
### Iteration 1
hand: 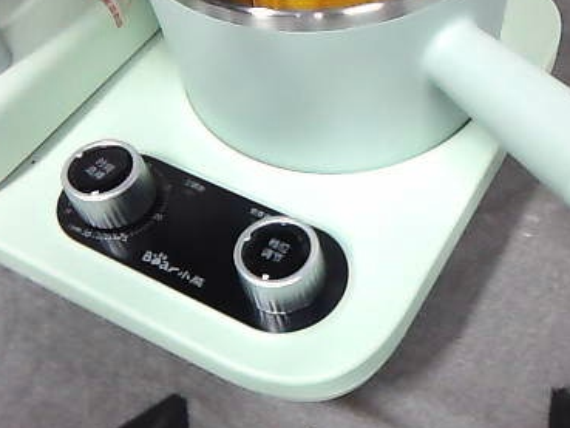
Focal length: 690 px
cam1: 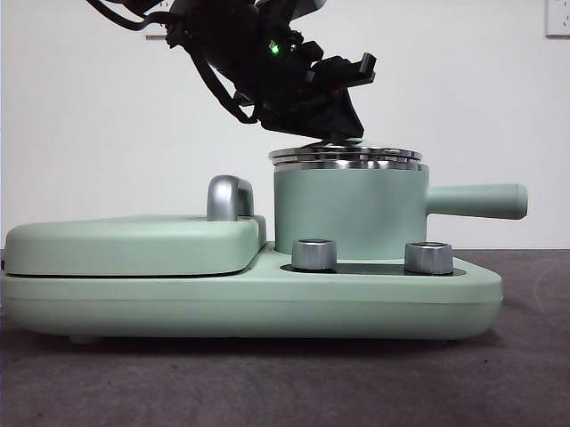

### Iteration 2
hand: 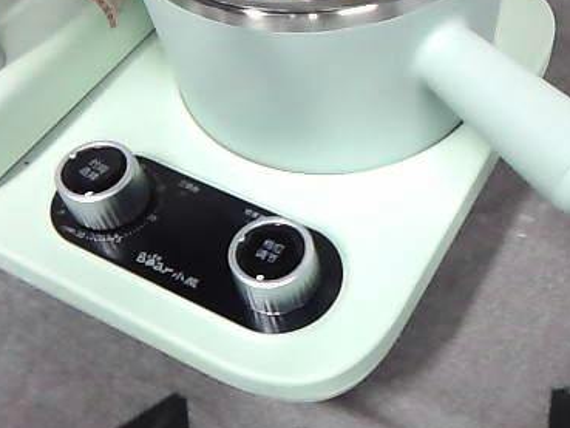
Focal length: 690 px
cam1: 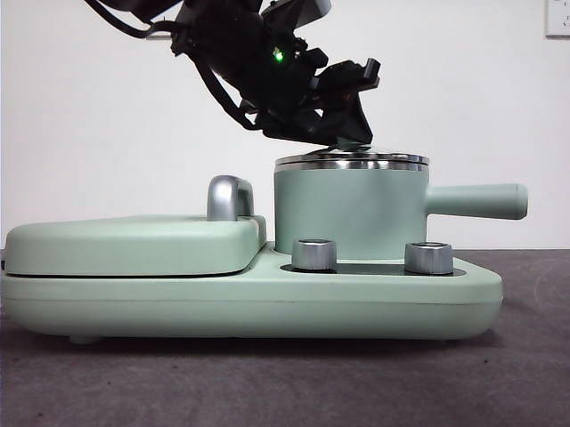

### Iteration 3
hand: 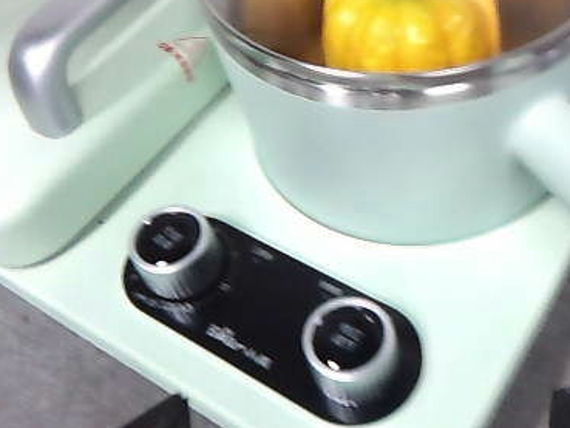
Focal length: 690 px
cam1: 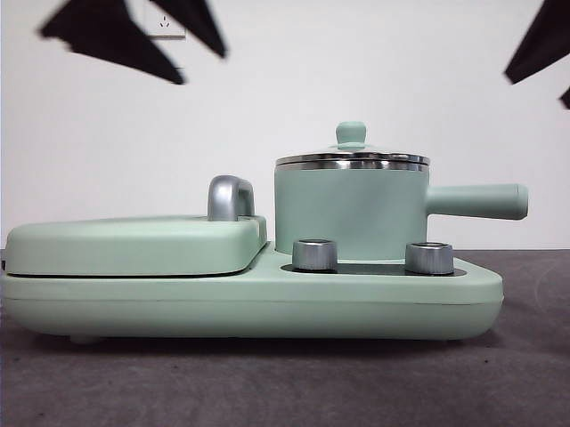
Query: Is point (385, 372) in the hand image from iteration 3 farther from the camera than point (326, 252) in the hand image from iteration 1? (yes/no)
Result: no
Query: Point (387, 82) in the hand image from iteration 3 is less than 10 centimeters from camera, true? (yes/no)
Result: no
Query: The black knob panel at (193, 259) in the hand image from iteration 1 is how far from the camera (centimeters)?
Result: 28.8
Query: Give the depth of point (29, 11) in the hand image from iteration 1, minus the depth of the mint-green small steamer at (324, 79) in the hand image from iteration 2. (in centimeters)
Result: 7.2
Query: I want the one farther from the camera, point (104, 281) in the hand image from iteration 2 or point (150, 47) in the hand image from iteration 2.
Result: point (150, 47) in the hand image from iteration 2
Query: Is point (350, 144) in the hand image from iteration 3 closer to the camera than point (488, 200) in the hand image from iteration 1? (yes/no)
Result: yes
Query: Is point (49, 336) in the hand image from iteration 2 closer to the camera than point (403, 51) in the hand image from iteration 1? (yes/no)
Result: no
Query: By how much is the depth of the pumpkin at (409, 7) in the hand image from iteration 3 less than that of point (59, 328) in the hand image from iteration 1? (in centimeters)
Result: 5.2
